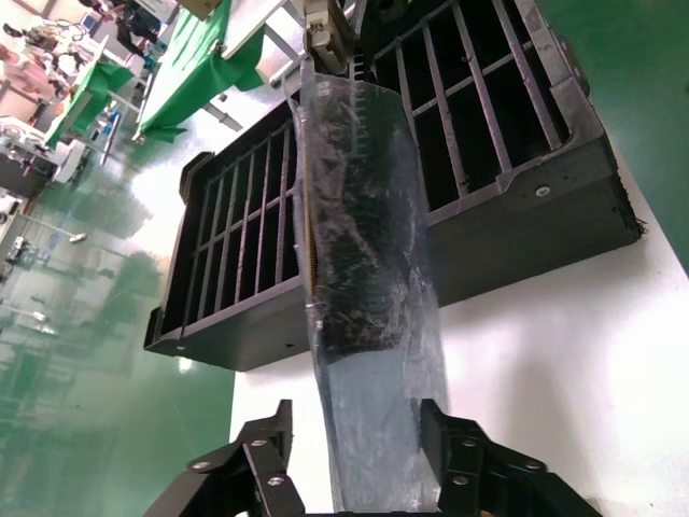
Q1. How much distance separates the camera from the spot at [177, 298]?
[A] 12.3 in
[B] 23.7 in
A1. [B]

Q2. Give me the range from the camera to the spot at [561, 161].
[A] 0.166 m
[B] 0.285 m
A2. [B]

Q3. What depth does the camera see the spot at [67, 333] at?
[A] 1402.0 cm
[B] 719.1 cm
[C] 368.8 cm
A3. [C]

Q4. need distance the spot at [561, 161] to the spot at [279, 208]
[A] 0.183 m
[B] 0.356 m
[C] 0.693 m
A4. [B]

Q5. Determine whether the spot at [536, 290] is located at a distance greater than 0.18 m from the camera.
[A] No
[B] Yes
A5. [B]

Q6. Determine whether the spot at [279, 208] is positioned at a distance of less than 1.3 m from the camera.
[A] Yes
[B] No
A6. [A]

